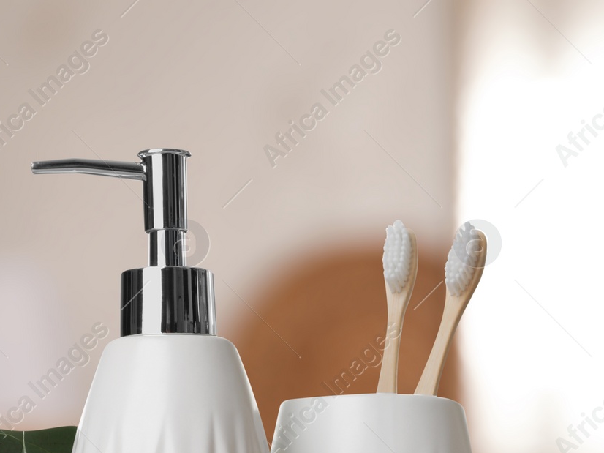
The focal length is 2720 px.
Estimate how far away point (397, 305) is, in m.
0.976
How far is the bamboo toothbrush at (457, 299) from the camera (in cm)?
97.0
